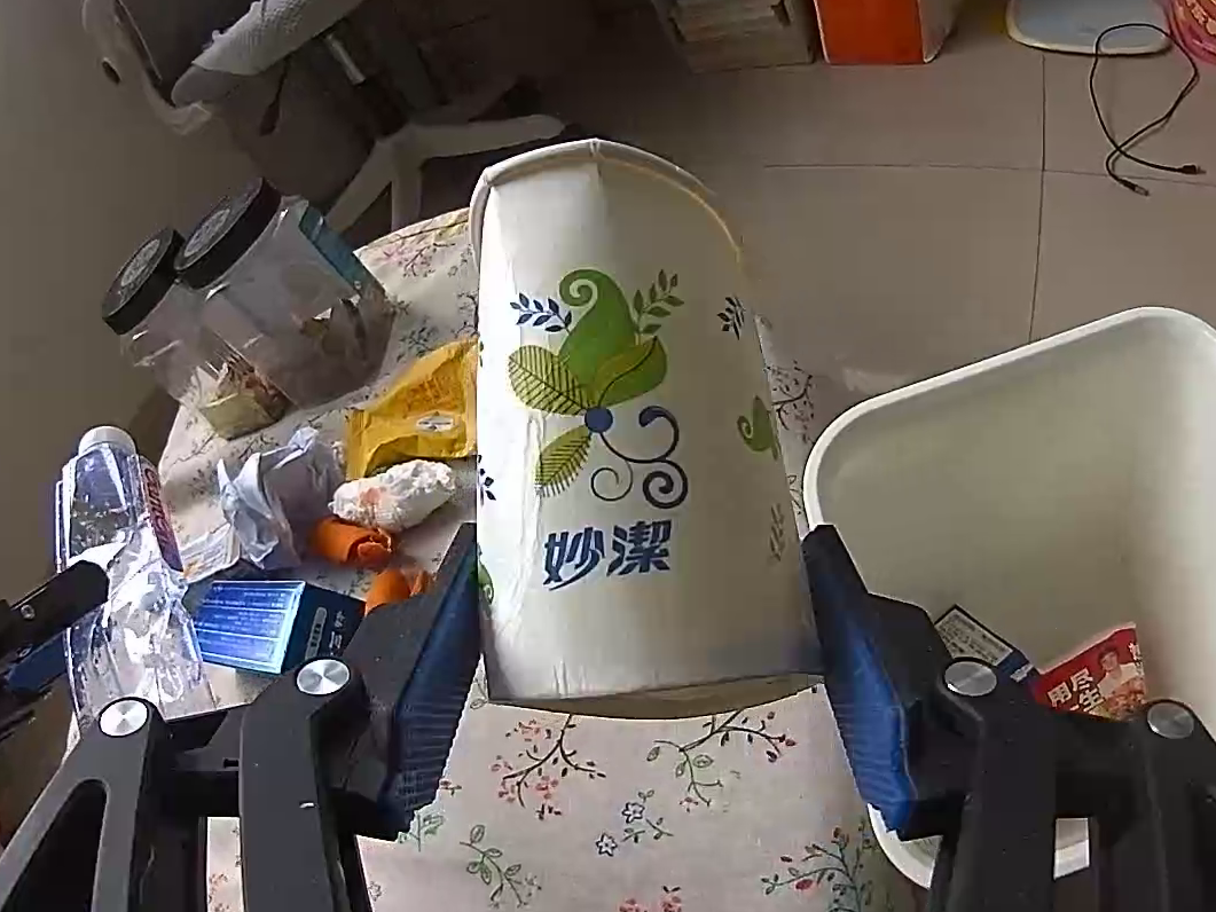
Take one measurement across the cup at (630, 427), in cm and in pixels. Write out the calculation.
True size ≈ 4.6 cm
Edge pixels: (478, 435), (772, 420)
Size in the image = √((772 − 478)² + (435 − 420)²) = 294 px
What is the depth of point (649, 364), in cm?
10.4
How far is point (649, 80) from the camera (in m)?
1.239
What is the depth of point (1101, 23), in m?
0.836
